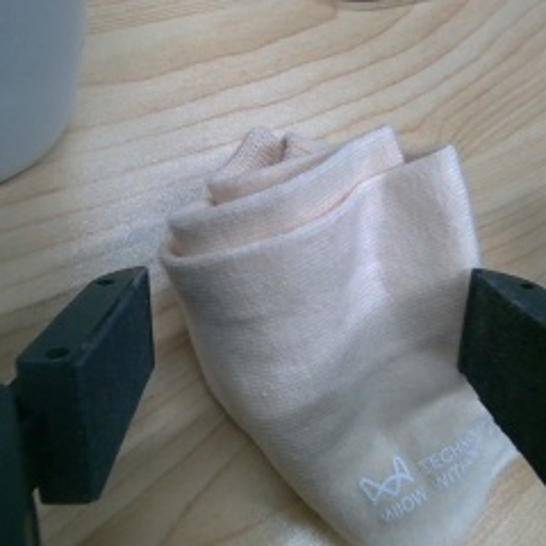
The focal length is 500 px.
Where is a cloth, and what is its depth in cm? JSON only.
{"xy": [321, 255], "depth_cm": 8.6}
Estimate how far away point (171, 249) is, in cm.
8.9
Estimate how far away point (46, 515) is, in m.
0.095
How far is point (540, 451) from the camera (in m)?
0.076
